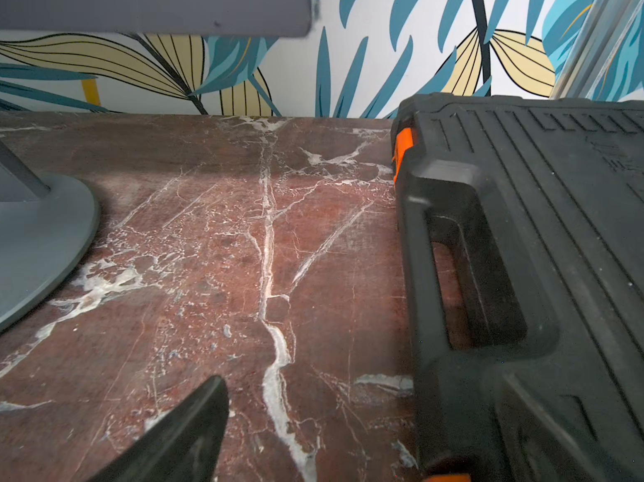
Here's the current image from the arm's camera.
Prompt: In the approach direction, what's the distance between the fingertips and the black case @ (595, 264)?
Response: Depth-wise, along the approach, the black case @ (595, 264) lies in front of the fingers by 0.06 m.

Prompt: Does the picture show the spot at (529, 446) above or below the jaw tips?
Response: The spot at (529, 446) appears below the jaw tips in the picture.

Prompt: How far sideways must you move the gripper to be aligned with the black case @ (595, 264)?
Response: The arm's lateral step to align the jaws with the black case @ (595, 264) is 0.12 m right.

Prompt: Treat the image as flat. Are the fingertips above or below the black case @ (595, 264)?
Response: In the image, the fingertips are below the black case @ (595, 264).

